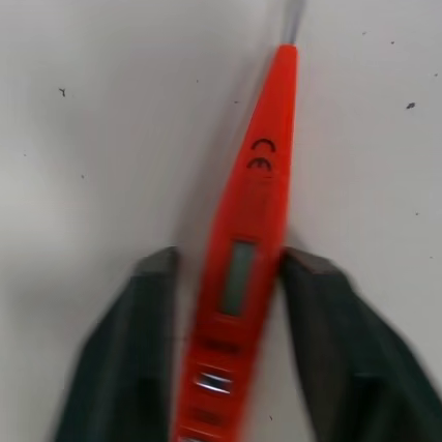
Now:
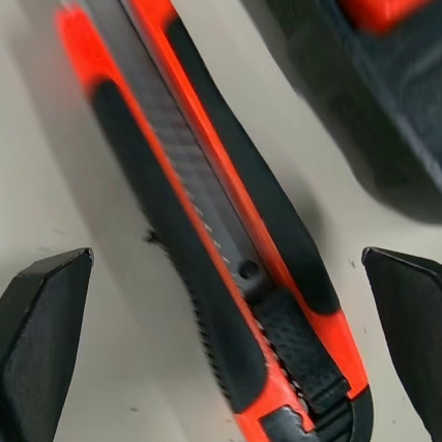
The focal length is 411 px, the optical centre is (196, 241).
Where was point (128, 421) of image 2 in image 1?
out of view
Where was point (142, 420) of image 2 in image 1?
out of view
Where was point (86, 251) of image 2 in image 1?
on the gripper
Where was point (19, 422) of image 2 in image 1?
on the gripper
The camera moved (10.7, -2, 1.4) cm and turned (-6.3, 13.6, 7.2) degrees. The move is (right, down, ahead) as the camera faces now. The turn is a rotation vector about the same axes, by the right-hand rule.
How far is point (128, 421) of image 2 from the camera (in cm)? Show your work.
Same point in image 1: out of view, so can't triangulate
Estimated depth ≈ 10.6 cm
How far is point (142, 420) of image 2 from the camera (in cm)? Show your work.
Same point in image 1: out of view, so can't triangulate
Estimated depth ≈ 10.7 cm
